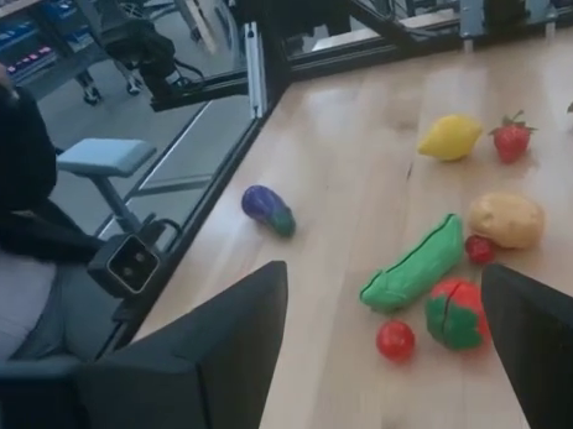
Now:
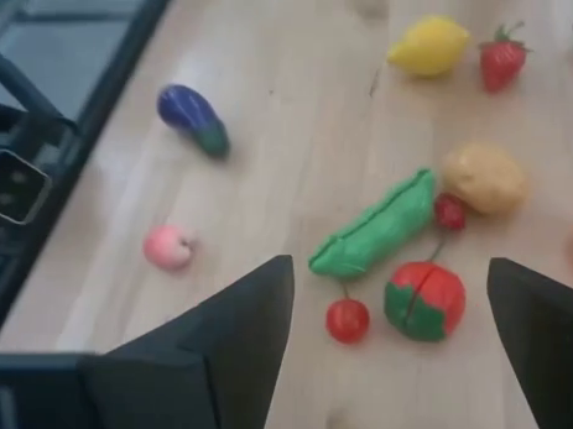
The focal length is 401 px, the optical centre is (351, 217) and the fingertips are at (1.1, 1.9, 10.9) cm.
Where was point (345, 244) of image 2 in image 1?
[389, 276]
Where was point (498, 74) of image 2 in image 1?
[508, 149]
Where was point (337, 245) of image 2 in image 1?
[381, 277]
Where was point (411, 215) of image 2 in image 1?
[445, 253]
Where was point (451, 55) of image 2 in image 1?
[469, 141]
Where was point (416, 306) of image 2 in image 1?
[450, 310]
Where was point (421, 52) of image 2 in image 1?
[444, 141]
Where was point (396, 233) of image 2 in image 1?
[433, 267]
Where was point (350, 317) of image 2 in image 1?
[397, 336]
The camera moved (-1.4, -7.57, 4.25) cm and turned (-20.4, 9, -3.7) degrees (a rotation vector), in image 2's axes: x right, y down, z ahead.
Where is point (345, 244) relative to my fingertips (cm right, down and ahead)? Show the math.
Match in image 1: (389, 276)
Lens distortion: small
Corrected for the turn = (389, 276) rotated by (20.4, -9, 3.7) degrees = (326, 132)
Shift in y = 132 - 244 = -112 px
Pixels from centre = 132 - 217 = -85 px
Depth = (focal length · move down - pixels from centre · move ahead) / shift = (401 · (-7.57) - (-85) · 4.25) / (-112) = (-3035.57 - (-361.25)) / (-112) = -2674.32 / (-112) = 23.9 cm
Right of the camera = (x - centre x) · depth / focal length = (345 - 351) · 23.9 / 401 = -0.4 cm
Down from the camera = (y - centre y) · depth / focal length = (244 - 217) · 23.9 / 401 = 1.6 cm
From the fingertips = (right, down, depth) - fingertips = (-0.4, 1.6, 23.9) - (1.1, 1.9, 10.9) = (-1.5, -0.3, 13.0) cm
Between the fingers? no
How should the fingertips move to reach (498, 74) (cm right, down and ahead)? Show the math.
Match in image 1: (508, 149)
Lens distortion: small
Corrected for the turn = (508, 149) rotated by (20.4, -9, 3.7) degrees = (463, 3)
Shift in y = 3 - 74 = -71 px
Pixels from centre = 3 - 217 = -214 px
Depth = (focal length · move down - pixels from centre · move ahead) / shift = (401 · (-7.57) - (-214) · 4.25) / (-71) = (-3035.57 - (-909.5)) / (-71) = -2126.07 / (-71) = 29.9 cm
Right of the camera = (x - centre x) · depth / focal length = (498 - 351) · 29.9 / 401 = 11.0 cm
Down from the camera = (y - centre y) · depth / focal length = (74 - 217) · 29.9 / 401 = -10.7 cm
From the fingertips = (right, down, depth) - fingertips = (11.0, -10.7, 29.9) - (1.1, 1.9, 10.9) = (9.9, -12.6, 19.0) cm
Between the fingers? no
